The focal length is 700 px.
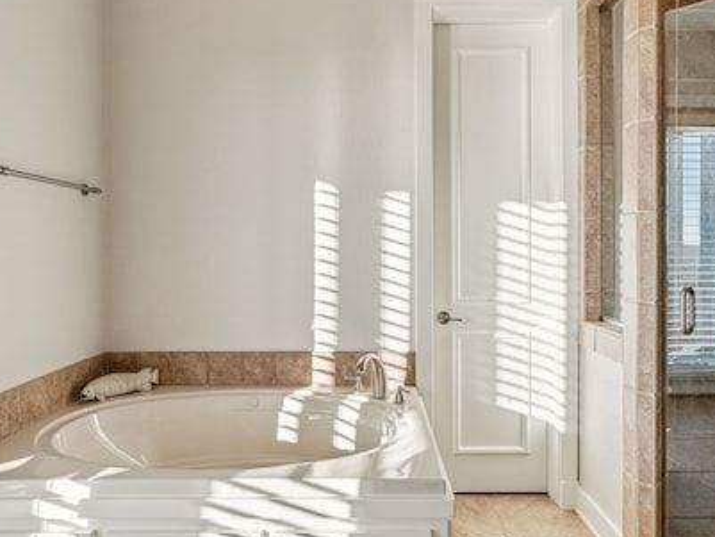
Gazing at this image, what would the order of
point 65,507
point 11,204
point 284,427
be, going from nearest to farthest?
1. point 65,507
2. point 11,204
3. point 284,427

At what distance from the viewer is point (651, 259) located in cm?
222

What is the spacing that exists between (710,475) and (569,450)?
2.47 feet

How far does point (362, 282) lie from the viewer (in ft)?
9.42

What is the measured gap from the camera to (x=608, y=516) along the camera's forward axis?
8.46 feet

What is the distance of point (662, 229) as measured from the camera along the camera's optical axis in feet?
7.30

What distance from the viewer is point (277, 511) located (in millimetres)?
1678

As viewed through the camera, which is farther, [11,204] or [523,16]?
[523,16]

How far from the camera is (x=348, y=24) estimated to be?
2818 mm

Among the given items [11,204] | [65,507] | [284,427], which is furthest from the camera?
[284,427]

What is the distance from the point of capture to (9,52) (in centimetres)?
208

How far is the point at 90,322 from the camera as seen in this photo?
273cm

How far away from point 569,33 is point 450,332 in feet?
4.44

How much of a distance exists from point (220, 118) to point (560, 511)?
2.13 m

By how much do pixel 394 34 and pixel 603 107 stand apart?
89 cm

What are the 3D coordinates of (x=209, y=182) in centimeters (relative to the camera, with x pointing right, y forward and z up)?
(-60, 285, 35)

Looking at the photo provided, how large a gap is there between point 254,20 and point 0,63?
3.53ft

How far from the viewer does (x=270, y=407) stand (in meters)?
2.71

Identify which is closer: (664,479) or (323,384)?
(664,479)

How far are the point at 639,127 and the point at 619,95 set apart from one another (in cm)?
39

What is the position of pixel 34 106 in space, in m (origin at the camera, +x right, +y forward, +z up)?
(-1.04, 2.25, 0.52)

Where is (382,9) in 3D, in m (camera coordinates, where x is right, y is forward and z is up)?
(0.10, 2.81, 1.06)
